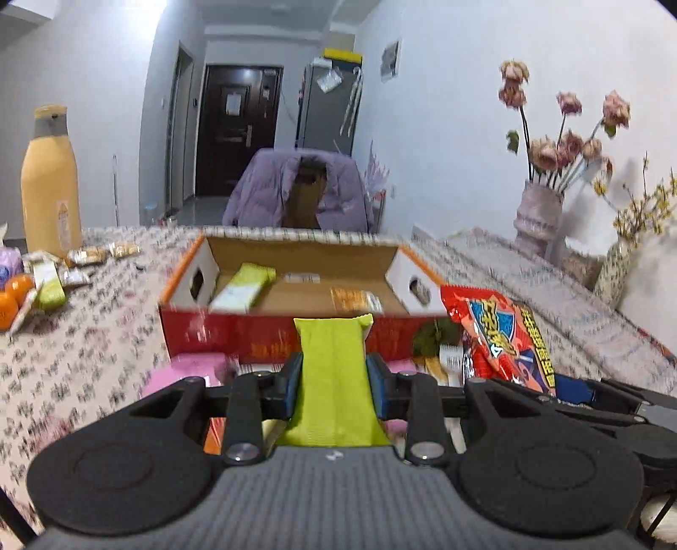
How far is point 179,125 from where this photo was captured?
10.622 feet

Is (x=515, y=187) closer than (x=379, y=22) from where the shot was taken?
Yes

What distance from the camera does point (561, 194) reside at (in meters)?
0.663

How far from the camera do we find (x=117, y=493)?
0.036 m

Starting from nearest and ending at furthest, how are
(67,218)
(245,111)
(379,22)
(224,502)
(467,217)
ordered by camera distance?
1. (224,502)
2. (67,218)
3. (467,217)
4. (379,22)
5. (245,111)

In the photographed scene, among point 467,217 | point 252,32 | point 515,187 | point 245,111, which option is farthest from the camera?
point 245,111

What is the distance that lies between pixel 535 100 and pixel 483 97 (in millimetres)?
328

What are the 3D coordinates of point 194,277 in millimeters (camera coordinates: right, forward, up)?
(-178, 370, 6)

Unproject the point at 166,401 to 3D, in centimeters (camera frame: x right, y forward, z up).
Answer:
(-5.0, 8.0, -3.5)

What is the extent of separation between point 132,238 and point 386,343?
598mm

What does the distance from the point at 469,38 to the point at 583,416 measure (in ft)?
5.393

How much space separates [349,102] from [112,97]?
7.389 feet

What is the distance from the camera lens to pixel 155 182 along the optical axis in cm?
272.5

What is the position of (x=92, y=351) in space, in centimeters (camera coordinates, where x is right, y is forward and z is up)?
(-27.2, 27.0, -7.7)

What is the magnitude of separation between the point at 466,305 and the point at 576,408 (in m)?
0.112

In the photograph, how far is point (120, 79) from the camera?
178.5cm

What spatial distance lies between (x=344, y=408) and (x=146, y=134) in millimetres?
3023

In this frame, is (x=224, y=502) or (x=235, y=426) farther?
(x=235, y=426)

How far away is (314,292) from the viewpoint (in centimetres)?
47.9

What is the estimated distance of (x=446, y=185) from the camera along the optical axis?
1417 mm

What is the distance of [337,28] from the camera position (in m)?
2.845

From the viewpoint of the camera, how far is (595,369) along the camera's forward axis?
35.0 cm
